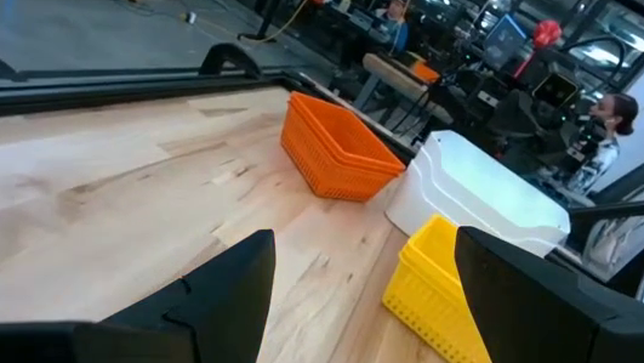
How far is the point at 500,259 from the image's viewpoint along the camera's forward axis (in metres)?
0.08

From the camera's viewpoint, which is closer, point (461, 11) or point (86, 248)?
point (86, 248)

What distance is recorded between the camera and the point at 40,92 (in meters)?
0.34

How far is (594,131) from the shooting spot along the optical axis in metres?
0.53

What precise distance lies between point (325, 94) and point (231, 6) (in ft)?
13.65

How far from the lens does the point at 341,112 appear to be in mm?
578

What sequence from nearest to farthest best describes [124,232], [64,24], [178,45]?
[124,232], [64,24], [178,45]

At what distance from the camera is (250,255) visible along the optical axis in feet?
0.28

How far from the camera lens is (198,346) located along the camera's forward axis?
0.201 feet

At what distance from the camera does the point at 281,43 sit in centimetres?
429.2

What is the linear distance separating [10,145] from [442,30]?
3.79 m

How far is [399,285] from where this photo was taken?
347 mm

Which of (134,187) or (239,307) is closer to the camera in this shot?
(239,307)

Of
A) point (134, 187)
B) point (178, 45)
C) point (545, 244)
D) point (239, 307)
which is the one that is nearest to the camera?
point (239, 307)

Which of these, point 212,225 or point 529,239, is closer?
point 212,225

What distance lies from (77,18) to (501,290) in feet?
10.28

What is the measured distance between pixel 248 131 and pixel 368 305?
28.4 cm

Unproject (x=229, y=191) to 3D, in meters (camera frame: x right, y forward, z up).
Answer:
(-0.092, 0.393, -0.010)

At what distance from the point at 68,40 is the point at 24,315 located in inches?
101.87

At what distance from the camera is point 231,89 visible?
2.013ft

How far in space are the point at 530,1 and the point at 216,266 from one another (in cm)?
473.5

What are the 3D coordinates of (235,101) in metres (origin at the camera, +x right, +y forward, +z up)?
(-0.129, 0.588, 0.120)

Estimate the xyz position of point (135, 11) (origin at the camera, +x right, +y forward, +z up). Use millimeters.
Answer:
(-1520, 3181, 1382)
